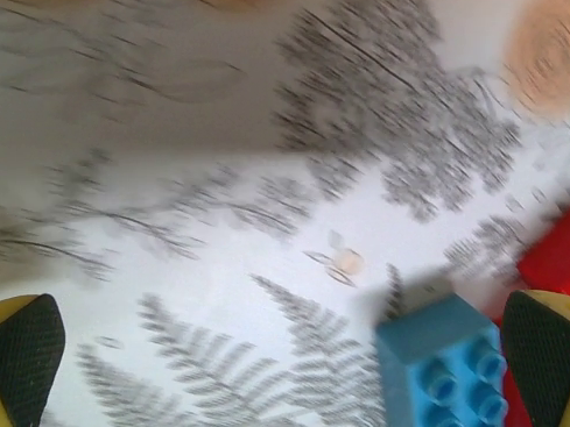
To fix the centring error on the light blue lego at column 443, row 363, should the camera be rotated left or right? right
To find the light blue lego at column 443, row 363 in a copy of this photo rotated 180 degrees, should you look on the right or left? left
